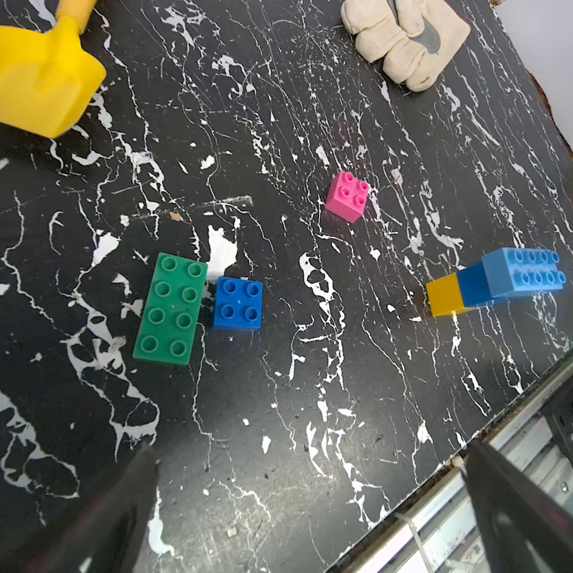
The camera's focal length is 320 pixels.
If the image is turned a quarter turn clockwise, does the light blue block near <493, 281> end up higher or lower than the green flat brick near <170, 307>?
lower

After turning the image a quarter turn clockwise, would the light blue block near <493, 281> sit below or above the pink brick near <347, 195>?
below

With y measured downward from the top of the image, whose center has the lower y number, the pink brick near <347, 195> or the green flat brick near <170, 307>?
the pink brick

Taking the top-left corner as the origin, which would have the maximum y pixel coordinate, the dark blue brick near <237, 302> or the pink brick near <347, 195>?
the dark blue brick

